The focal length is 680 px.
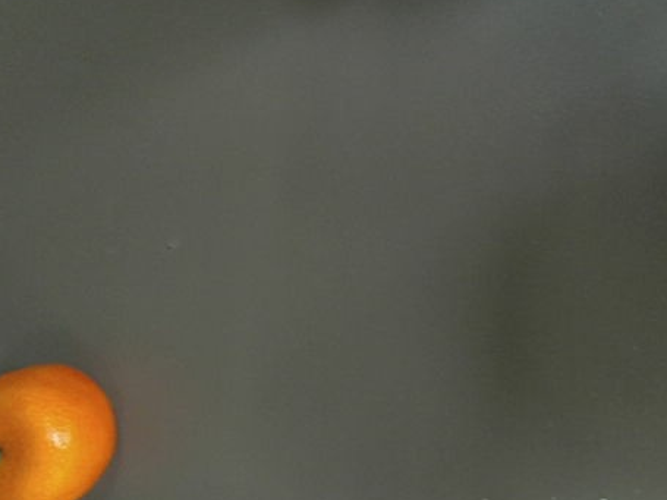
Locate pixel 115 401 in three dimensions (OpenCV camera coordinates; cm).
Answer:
(-11.5, 8.0, 36.4)

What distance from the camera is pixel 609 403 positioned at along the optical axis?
0.307m

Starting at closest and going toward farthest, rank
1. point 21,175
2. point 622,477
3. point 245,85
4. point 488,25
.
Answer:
point 622,477 < point 488,25 < point 245,85 < point 21,175

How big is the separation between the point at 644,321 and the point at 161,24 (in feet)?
0.926

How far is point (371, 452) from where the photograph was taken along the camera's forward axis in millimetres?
332

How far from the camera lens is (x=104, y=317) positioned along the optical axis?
0.367 m

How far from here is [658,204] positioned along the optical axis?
0.304 metres

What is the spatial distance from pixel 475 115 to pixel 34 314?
25.4cm

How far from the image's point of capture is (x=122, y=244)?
0.365m

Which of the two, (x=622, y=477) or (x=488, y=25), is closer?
(x=622, y=477)

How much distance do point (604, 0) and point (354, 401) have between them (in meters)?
0.225

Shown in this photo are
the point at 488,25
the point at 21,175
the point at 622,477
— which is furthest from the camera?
the point at 21,175

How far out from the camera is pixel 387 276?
1.092 feet

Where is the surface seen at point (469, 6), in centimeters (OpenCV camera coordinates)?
(6.6, -11.7, 32.7)

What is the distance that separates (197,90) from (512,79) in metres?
0.159

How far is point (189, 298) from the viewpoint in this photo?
356 millimetres

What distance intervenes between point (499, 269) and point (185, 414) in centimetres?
17.7

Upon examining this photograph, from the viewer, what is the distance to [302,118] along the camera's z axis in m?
0.345

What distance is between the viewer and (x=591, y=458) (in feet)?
1.009

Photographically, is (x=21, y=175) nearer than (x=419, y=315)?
No

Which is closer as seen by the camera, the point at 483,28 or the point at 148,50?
the point at 483,28

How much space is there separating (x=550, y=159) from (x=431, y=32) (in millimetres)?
84

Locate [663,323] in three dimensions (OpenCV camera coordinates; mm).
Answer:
(153, 34, 302)
